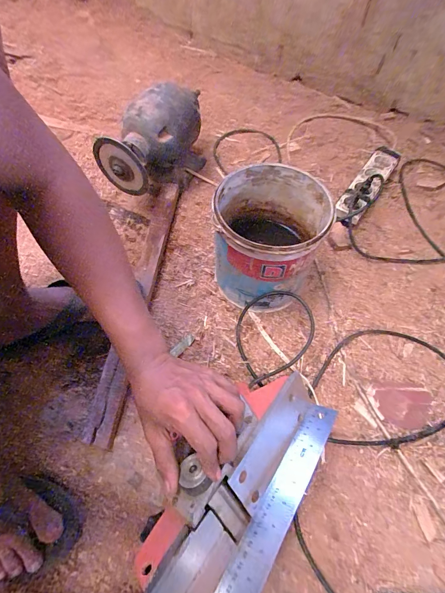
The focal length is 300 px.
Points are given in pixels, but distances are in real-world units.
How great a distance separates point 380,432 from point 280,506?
236 millimetres

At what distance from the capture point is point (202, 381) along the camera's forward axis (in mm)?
336

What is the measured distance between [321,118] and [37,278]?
3.104 feet

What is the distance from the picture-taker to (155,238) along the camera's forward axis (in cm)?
66.7

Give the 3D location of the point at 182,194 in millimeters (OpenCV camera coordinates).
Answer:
(-98, -252, 753)

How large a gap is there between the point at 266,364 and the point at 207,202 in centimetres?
42.2

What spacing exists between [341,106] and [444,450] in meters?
1.048

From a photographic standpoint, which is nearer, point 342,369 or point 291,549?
point 291,549

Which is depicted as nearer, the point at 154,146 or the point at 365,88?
the point at 154,146

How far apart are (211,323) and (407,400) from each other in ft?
1.155

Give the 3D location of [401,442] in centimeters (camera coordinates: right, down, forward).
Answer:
(27.6, 22.6, 47.2)

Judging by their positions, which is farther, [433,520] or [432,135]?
[432,135]

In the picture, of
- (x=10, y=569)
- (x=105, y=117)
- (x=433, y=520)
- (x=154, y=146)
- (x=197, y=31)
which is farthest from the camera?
(x=197, y=31)

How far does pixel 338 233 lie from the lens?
0.677m

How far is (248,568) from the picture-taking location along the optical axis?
0.299 m

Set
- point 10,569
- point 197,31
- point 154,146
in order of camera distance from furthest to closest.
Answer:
point 197,31 → point 154,146 → point 10,569

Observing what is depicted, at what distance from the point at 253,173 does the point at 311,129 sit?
0.624 metres

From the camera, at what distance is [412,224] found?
2.379 feet

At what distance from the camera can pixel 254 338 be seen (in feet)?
1.790

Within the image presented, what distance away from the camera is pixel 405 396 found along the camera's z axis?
0.508 metres

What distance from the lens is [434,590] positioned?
1.292 ft

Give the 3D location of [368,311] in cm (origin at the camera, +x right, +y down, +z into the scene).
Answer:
(28.5, 2.9, 59.5)

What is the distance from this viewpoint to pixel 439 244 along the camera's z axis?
694mm
